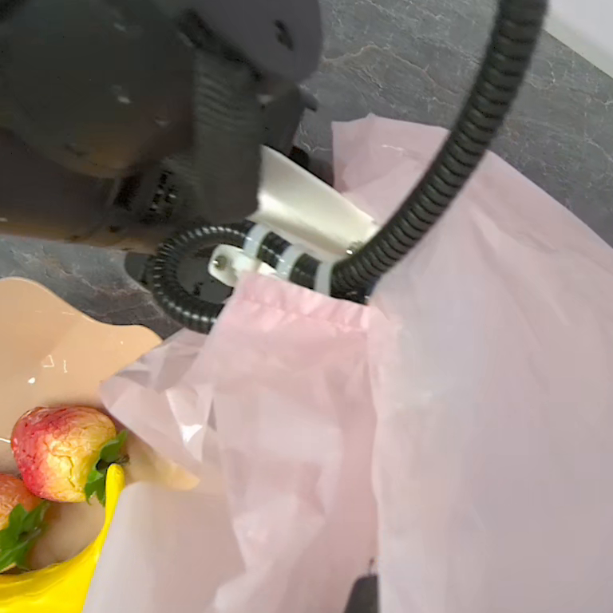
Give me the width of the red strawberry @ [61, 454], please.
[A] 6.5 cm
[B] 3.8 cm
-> A
